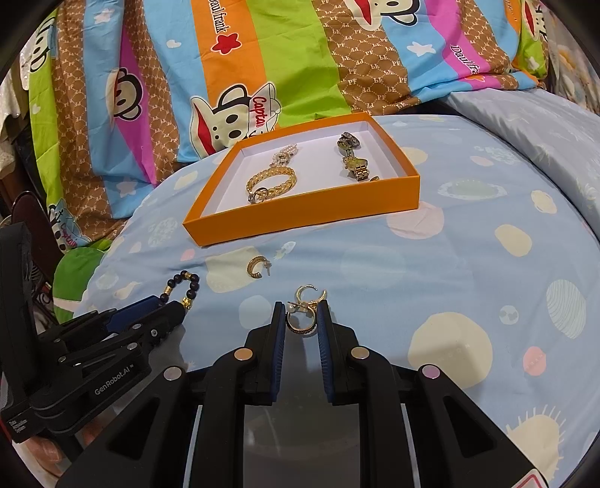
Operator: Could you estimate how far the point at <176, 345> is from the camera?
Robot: About 5.7 inches.
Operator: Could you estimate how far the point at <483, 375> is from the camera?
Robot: About 3.1 inches.
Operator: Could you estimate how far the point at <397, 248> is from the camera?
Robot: About 5.9 inches.
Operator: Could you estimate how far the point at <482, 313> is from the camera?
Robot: About 3.9 inches.
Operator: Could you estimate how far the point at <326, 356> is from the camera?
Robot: About 3.2 inches.
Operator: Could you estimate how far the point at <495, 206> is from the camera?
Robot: About 5.7 inches.
